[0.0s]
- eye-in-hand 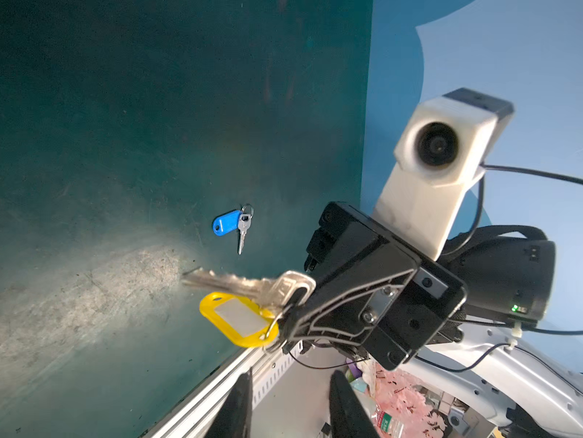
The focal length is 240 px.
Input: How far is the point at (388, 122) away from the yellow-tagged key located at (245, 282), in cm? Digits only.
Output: 60.3
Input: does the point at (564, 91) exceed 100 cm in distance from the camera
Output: No.
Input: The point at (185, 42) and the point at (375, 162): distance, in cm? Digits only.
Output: 49.7
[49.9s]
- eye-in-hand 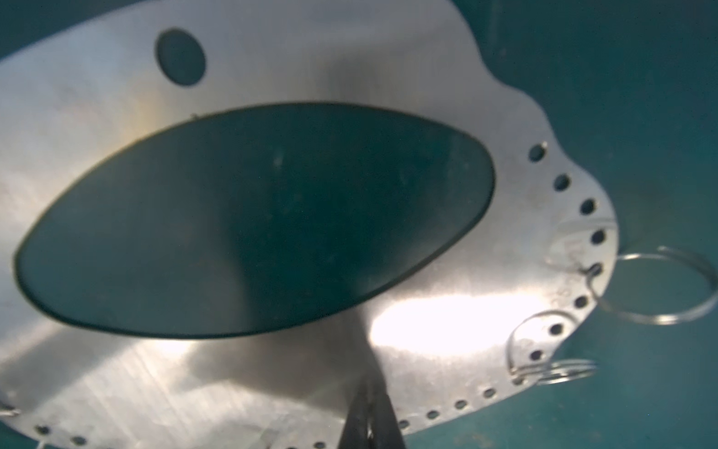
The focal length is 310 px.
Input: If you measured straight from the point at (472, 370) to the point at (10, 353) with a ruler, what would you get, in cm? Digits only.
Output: 12.5
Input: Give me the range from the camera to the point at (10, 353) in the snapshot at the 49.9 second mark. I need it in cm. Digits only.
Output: 8.2
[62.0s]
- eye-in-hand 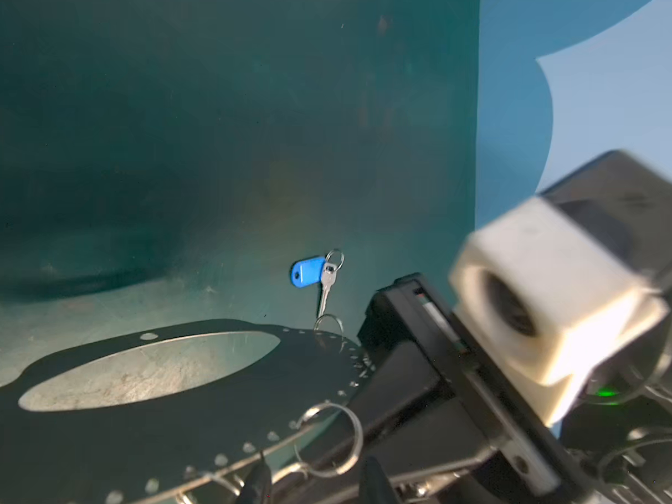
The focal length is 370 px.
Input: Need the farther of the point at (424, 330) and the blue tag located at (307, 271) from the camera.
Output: blue tag located at (307, 271)
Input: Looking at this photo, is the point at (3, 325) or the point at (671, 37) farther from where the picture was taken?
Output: point at (671, 37)
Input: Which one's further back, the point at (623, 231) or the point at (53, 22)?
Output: point at (53, 22)
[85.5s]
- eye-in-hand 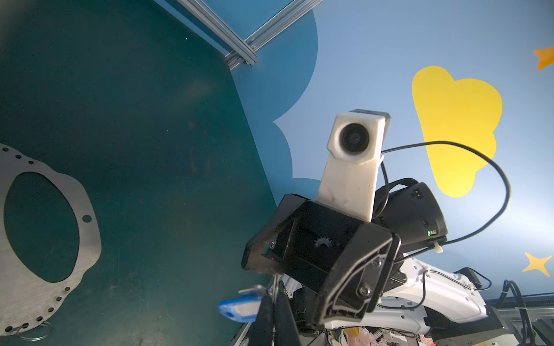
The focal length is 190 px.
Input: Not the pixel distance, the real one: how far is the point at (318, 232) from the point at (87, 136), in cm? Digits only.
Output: 32.2
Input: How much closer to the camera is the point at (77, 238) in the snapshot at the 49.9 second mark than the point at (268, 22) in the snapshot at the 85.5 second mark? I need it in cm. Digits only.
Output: 56.3
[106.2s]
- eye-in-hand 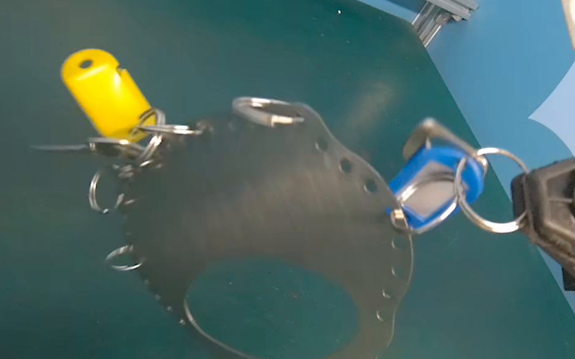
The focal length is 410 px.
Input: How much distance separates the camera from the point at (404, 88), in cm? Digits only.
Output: 64.5
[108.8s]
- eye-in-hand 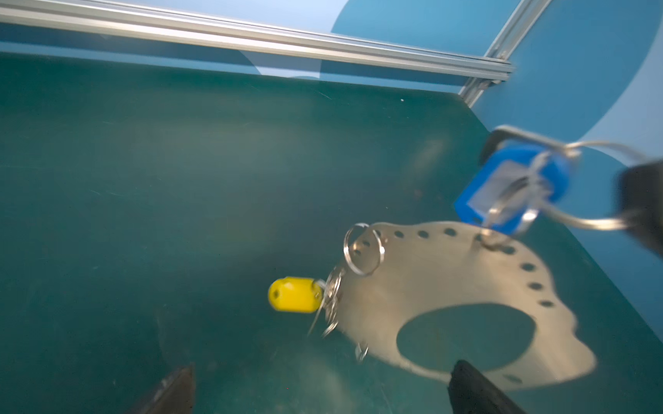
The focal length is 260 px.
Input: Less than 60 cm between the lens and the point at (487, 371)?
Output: Yes.
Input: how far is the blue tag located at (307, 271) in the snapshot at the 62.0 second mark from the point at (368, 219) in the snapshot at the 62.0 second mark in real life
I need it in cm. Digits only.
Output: 10.9
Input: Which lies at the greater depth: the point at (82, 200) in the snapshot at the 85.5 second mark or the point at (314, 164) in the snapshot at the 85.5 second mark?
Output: point at (314, 164) in the snapshot at the 85.5 second mark
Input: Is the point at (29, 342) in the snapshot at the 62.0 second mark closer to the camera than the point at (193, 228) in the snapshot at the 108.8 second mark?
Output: Yes.
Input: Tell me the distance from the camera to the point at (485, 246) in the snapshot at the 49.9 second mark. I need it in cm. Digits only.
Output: 7.4
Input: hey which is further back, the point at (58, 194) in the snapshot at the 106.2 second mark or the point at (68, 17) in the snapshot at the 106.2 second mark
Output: point at (68, 17) in the snapshot at the 106.2 second mark
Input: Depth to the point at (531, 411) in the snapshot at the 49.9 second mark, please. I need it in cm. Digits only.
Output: 9.8
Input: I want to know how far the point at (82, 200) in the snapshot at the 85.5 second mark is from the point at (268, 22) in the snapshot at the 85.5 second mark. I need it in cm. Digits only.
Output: 69.9
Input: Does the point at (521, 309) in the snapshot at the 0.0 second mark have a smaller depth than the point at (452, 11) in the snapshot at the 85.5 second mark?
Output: Yes.
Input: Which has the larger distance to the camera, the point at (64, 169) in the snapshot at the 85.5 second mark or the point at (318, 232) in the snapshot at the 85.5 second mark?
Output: point at (64, 169) in the snapshot at the 85.5 second mark
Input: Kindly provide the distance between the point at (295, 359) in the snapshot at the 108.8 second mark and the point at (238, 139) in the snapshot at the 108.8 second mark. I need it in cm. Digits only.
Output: 29.5
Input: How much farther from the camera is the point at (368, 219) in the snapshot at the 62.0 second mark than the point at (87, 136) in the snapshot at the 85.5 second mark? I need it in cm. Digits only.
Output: 15.4
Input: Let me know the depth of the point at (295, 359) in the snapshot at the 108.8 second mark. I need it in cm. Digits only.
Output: 24.7
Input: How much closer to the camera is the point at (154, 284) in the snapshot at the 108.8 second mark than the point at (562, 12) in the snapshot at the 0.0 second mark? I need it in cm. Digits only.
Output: 18.3
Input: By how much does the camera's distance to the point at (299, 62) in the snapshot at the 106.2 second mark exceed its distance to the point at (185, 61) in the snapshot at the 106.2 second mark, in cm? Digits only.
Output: 9.1
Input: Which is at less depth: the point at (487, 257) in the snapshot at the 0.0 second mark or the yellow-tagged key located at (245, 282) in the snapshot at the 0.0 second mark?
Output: yellow-tagged key located at (245, 282) in the snapshot at the 0.0 second mark
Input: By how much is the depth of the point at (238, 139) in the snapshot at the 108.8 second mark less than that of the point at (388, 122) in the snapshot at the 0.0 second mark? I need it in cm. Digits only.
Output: 20.9
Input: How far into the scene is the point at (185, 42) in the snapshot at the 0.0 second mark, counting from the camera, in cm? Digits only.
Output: 24.3
